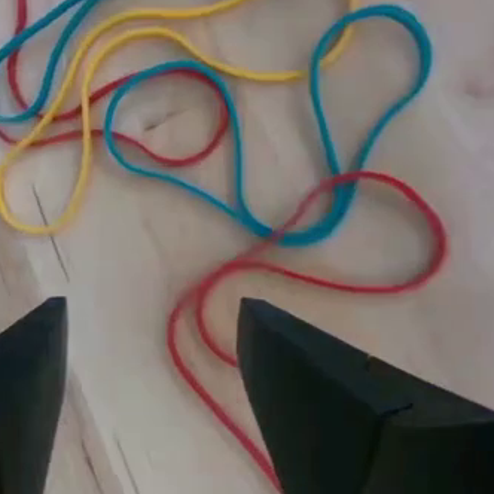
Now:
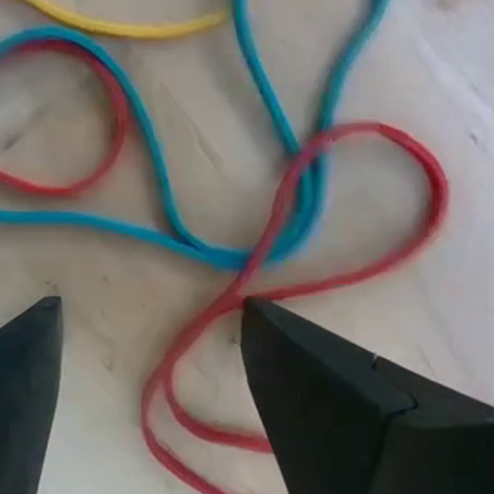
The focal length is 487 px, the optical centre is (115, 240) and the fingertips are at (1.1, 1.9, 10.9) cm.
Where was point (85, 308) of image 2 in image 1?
[164, 241]
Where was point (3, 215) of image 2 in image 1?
[133, 168]
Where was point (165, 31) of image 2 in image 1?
[262, 77]
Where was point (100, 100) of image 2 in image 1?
[212, 113]
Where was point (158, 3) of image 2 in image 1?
[263, 60]
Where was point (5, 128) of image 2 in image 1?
[150, 118]
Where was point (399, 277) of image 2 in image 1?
[397, 296]
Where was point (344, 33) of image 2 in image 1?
[389, 103]
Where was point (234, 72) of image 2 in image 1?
[305, 112]
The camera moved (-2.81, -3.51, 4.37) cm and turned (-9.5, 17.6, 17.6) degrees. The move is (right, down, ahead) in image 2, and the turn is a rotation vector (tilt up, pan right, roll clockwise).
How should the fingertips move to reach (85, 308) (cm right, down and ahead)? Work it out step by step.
In image 1: (164, 241)
Lens distortion: small
With the camera's turn undone = (164, 241) rotated by (9.5, -17.6, -17.6) degrees = (0, 168)
Shift in y = 168 - 308 = -140 px
Pixels from centre = 168 - 240 = -72 px
Depth = (focal length × move down - pixels from centre × move ahead) / shift = (487 × (-3.51) - (-72) × 4.37) / (-140) = (-1709.37 - (-314.64)) / (-140) = -1394.73 / (-140) = 10.0 cm
Right of the camera = (x - centre x) × depth / focal length = (85 - 115) × 10.0 / 487 = -0.6 cm
Down from the camera = (y - centre y) × depth / focal length = (308 - 240) × 10.0 / 487 = 1.4 cm
From the fingertips = (right, down, depth) - fingertips = (-0.6, 1.4, 10.0) - (1.1, 1.9, 10.9) = (-1.7, -0.5, -0.9) cm
Between the fingers? yes
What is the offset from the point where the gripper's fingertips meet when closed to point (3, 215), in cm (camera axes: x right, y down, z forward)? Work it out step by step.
In image 1: (133, 168)
Lens distortion: small
With the camera's turn undone = (133, 168) rotated by (9.5, -17.6, -17.6) degrees = (-59, 100)
Shift in y = 100 - 215 = -115 px
Pixels from centre = 100 - 240 = -140 px
Depth = (focal length × move down - pixels from centre × move ahead) / shift = (487 × (-3.51) - (-140) × 4.37) / (-115) = (-1709.37 - (-611.8)) / (-115) = -1097.57 / (-115) = 9.5 cm
Right of the camera = (x - centre x) × depth / focal length = (3 - 115) × 9.5 / 487 = -2.2 cm
Down from the camera = (y - centre y) × depth / focal length = (215 - 240) × 9.5 / 487 = -0.5 cm
From the fingertips = (right, down, depth) - fingertips = (-2.2, -0.5, 9.5) - (1.1, 1.9, 10.9) = (-3.3, -2.4, -1.4) cm
Between the fingers? no
